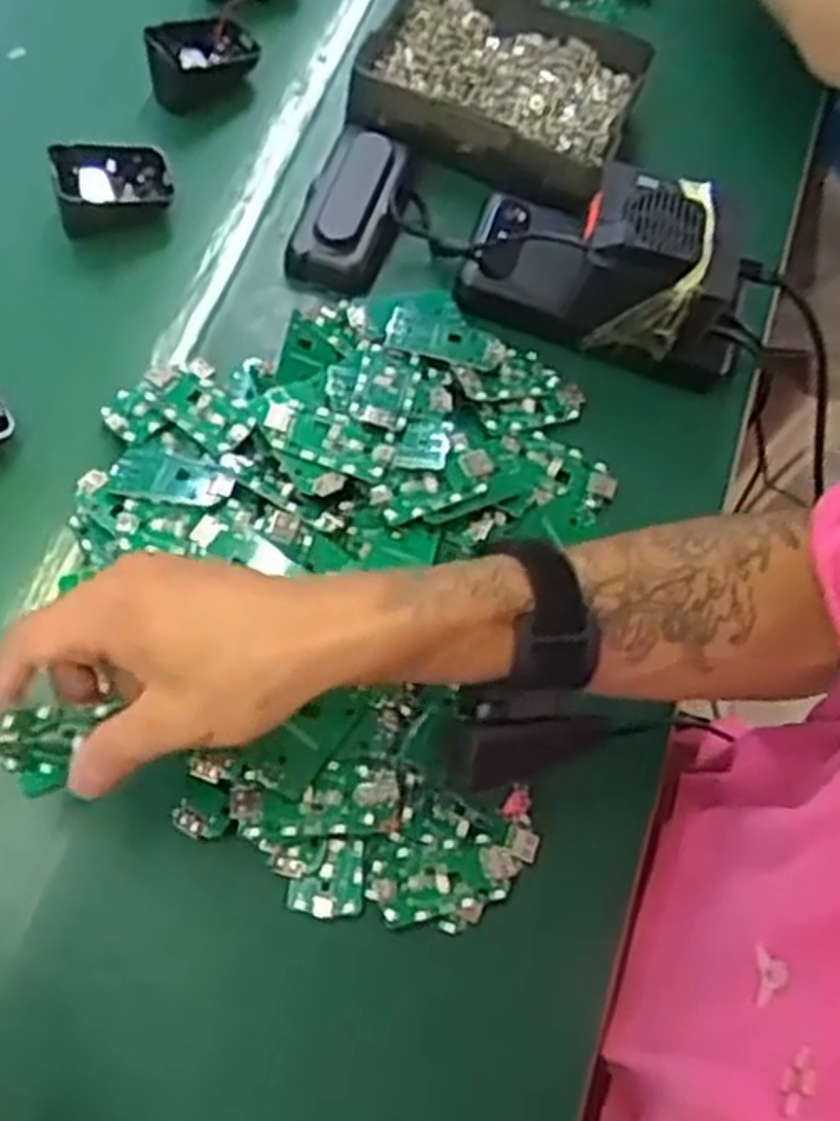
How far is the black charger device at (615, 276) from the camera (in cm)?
55.7
